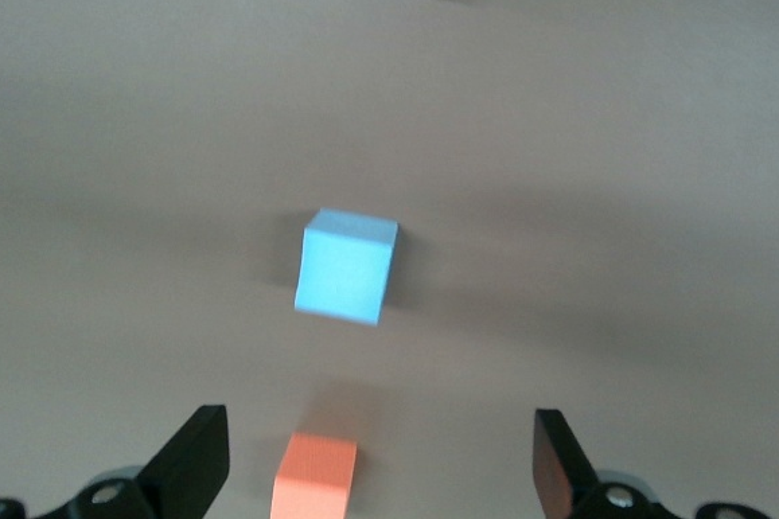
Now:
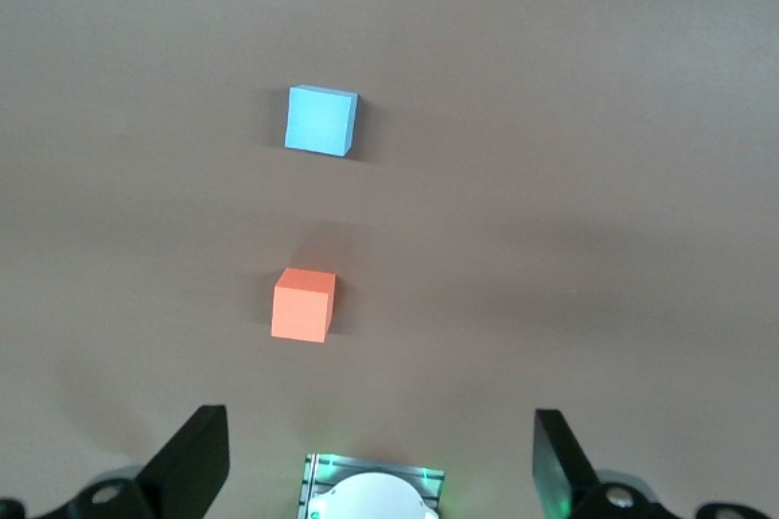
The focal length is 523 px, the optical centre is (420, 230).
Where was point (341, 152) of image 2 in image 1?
[374, 317]
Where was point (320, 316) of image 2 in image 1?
[335, 517]
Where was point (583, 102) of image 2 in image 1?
[708, 242]
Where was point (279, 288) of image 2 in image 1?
[280, 479]
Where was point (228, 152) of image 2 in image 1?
[219, 288]
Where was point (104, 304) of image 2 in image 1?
[53, 465]
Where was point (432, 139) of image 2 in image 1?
[497, 282]
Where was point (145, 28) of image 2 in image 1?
[112, 127]
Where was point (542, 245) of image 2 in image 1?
[636, 419]
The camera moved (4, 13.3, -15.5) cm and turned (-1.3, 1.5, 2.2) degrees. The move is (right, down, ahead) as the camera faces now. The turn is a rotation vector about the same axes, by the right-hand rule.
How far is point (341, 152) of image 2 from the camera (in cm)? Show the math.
Match in image 1: (374, 317)
Lens distortion: small
Without the rotation = (374, 317) rotated by (1.3, -1.5, -2.2) degrees = (364, 307)
Disparity in y = 307 − 152 = 155 px
Pixels from centre = 307 − 230 = 77 px
Depth = (focal length × move down − pixels from centre × move ahead) / disparity = (523 × 13.3 − 77 × (-15.5)) / 155 = (6955.9 − (-1193.5)) / 155 = 8149.4 / 155 = 52.6 cm
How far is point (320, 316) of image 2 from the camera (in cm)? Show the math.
Match in image 1: (335, 517)
Lens distortion: small
Without the rotation = (335, 517) rotated by (1.3, -1.5, -2.2) degrees = (333, 506)
Disparity in y = 506 − 316 = 190 px
Pixels from centre = 506 − 230 = 276 px
Depth = (focal length × move down − pixels from centre × move ahead) / disparity = (523 × 13.3 − 276 × (-15.5)) / 190 = (6955.9 − (-4278)) / 190 = 11233.9 / 190 = 59.1 cm
